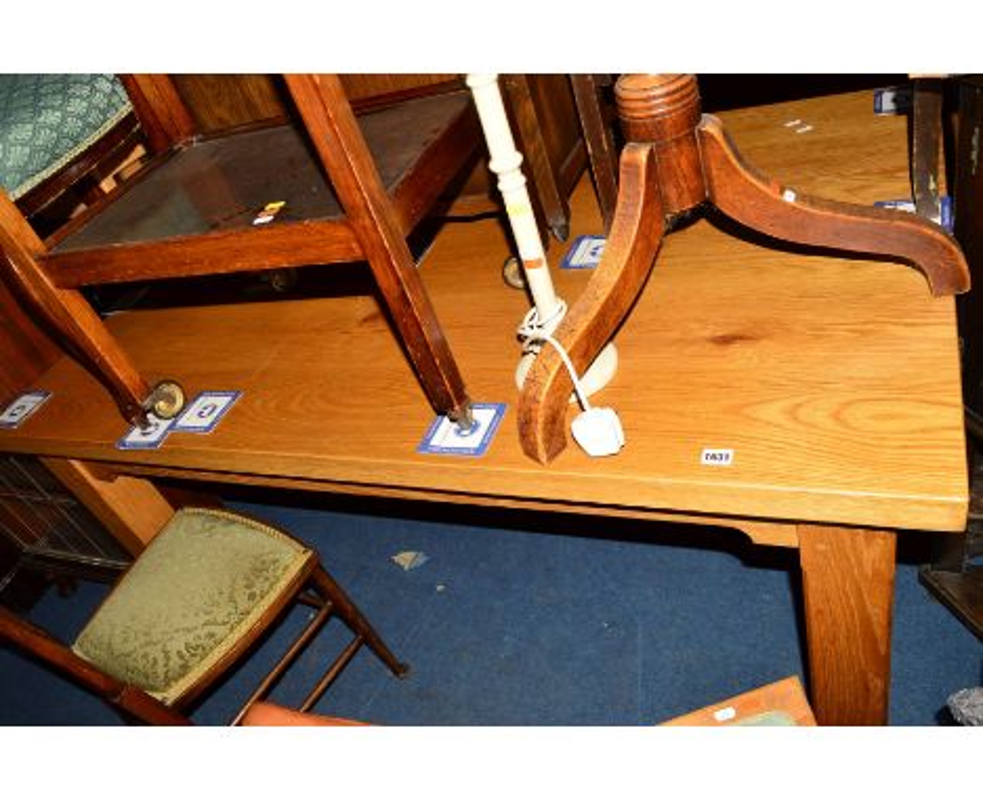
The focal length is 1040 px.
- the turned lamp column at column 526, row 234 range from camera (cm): 121.7
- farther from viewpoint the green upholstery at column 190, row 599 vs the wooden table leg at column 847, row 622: green upholstery
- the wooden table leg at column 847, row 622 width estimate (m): 0.099
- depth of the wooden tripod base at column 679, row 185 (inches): 49.5
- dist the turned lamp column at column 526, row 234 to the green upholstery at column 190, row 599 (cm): 84.8
